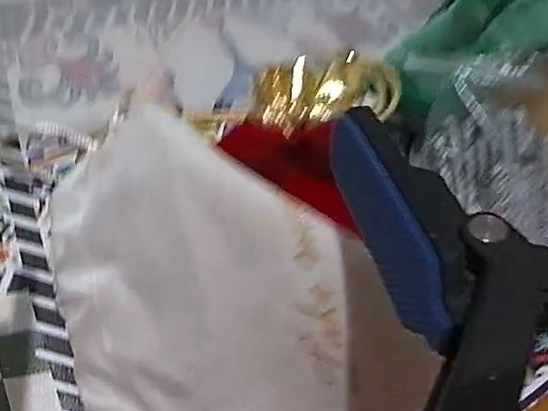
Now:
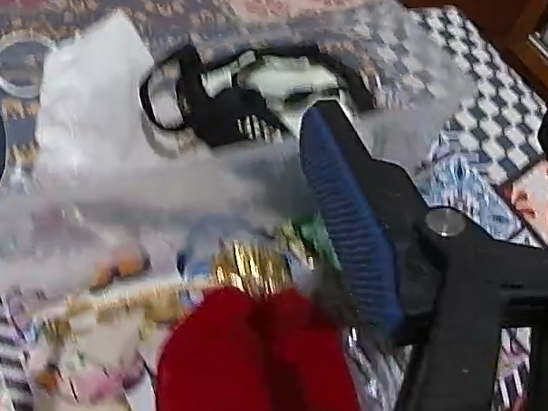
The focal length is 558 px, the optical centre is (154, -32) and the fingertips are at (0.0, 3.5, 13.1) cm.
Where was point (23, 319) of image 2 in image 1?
[41, 164]
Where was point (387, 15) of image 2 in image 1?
out of view
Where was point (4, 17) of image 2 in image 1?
out of view
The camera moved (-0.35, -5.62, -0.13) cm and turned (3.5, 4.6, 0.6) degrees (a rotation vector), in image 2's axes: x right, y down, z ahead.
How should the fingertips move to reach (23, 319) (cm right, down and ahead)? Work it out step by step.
Match in image 1: (41, 164)
Lens distortion: too large to triangulate
Depth by eye ≈ 18.7 cm
Right of the camera ≈ -5.3 cm
Down from the camera ≈ 14.1 cm
Offset = (right, down, depth) − fingertips = (-5.3, 14.1, 18.7) − (0.0, 3.5, 13.1) = (-5.3, 10.6, 5.6) cm
Between the fingers? no
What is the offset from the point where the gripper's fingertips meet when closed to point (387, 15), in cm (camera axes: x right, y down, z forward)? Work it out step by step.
Match in image 1: out of view, so can't triangulate
Depth by eye ≈ 29.0 cm
Right of the camera ≈ 12.9 cm
Down from the camera ≈ 2.6 cm
Offset = (right, down, depth) − fingertips = (12.9, 2.6, 29.0) − (0.0, 3.5, 13.1) = (12.9, -0.9, 15.9) cm
Between the fingers? no
